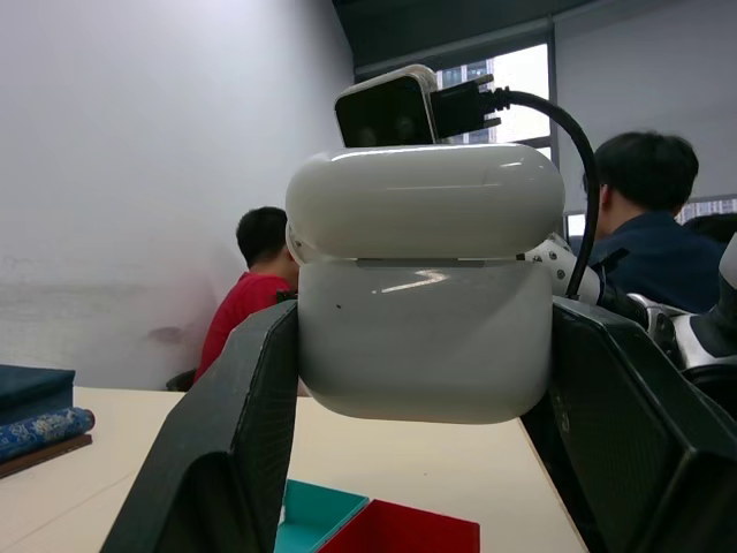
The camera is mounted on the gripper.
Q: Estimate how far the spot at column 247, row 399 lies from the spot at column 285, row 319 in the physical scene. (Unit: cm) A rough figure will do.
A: 3
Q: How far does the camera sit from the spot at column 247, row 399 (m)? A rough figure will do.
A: 0.06
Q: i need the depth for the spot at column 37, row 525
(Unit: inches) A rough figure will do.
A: 14
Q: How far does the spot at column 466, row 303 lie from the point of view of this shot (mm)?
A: 87
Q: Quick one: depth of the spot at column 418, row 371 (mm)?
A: 86
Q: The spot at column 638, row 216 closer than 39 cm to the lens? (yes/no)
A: No
